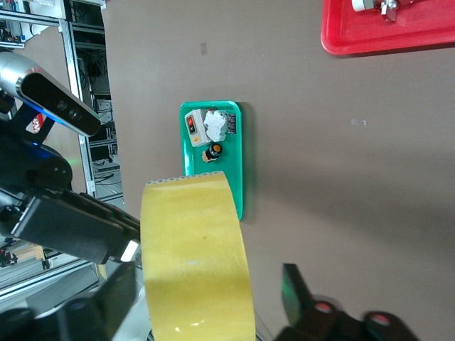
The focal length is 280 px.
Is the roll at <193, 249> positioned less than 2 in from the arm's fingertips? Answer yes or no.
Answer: Yes
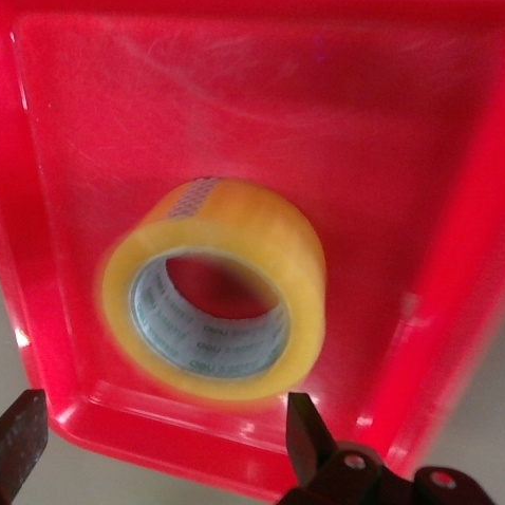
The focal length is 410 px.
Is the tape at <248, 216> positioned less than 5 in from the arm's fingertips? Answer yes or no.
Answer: Yes
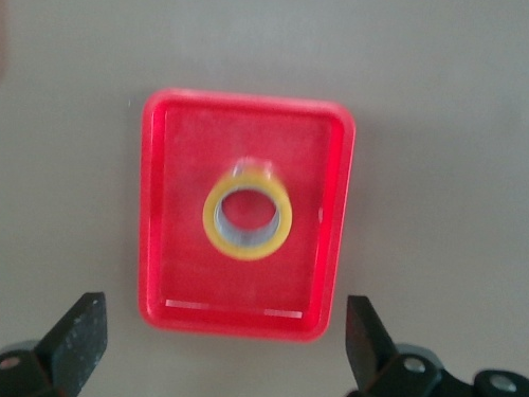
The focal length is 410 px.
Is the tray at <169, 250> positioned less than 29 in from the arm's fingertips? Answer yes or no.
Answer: Yes
